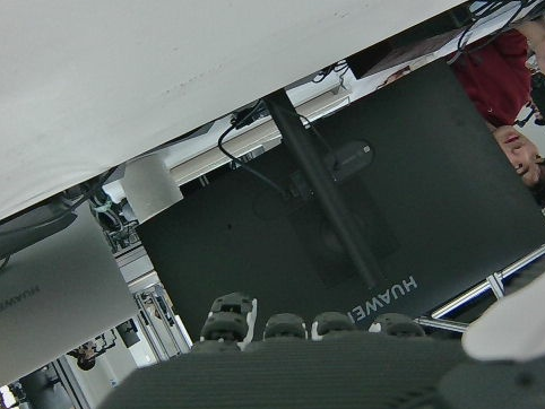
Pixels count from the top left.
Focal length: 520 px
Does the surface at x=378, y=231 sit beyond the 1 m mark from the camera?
no
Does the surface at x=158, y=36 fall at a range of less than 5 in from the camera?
no
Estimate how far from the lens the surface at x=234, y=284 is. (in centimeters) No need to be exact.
76
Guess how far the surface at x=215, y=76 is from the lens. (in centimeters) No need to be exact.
45
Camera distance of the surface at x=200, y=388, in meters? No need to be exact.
0.10
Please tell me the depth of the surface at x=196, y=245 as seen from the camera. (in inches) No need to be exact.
30
